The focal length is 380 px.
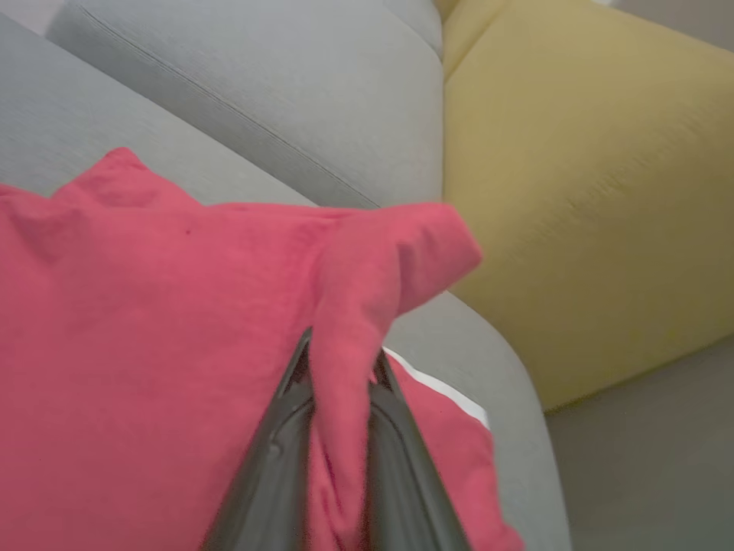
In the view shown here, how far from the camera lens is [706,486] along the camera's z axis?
428 millimetres

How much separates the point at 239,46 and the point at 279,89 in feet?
0.268

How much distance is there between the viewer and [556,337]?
503 mm

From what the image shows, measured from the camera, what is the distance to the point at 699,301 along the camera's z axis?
17.49 inches

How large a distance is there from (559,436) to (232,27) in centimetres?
75.9

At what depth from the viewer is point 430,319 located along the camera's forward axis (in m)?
0.368

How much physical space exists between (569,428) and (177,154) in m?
0.625

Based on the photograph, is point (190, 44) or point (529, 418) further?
point (190, 44)

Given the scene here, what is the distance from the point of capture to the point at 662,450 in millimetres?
474

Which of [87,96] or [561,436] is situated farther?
[561,436]

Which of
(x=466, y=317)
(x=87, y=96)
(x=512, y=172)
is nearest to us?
(x=87, y=96)

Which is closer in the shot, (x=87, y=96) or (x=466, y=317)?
(x=87, y=96)

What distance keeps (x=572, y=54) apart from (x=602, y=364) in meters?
0.443

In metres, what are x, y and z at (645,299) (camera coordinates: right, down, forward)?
(0.318, 0.028, 0.451)

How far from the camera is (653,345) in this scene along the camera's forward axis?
0.491 metres

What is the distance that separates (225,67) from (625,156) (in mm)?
452

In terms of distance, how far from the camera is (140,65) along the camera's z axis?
40.9cm

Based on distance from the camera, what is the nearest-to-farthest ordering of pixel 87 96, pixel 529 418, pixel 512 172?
pixel 87 96, pixel 529 418, pixel 512 172

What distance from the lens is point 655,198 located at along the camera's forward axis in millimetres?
388

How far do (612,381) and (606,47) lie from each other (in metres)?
0.448

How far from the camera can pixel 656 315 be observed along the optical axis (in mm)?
462

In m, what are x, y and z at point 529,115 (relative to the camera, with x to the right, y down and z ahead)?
(0.225, -0.221, 0.561)

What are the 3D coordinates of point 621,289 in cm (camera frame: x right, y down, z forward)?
(28.6, 1.7, 44.6)
